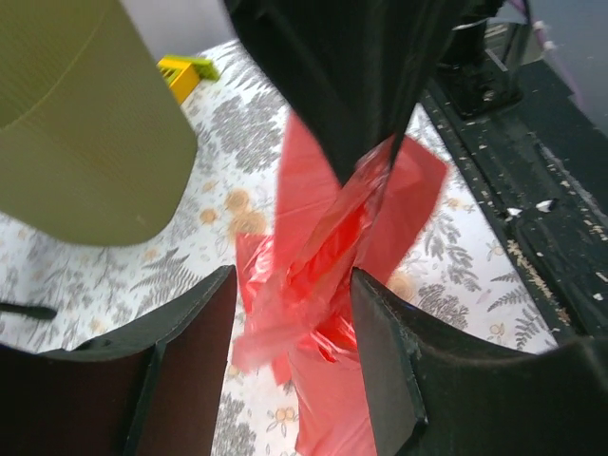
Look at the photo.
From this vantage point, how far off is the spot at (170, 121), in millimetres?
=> Close to 444 millimetres.
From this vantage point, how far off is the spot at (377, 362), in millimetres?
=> Close to 102 millimetres.
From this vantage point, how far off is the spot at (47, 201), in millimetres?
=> Close to 364 millimetres.
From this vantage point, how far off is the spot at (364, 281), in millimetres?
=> Close to 126 millimetres.
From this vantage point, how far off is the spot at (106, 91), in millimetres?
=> Close to 341 millimetres.
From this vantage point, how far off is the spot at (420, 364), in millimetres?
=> Close to 68 millimetres.
